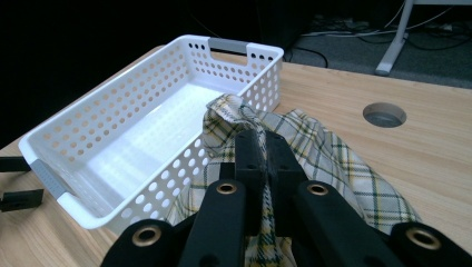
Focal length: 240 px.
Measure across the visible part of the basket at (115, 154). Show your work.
Real size ≈ 29.0 cm
Edge pixels: (57, 201), (282, 52)
Size in pixels = √((282 − 57)² + (201 − 52)²) = 270 px
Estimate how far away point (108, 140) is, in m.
0.376
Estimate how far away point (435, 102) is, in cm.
31.2
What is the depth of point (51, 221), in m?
0.299
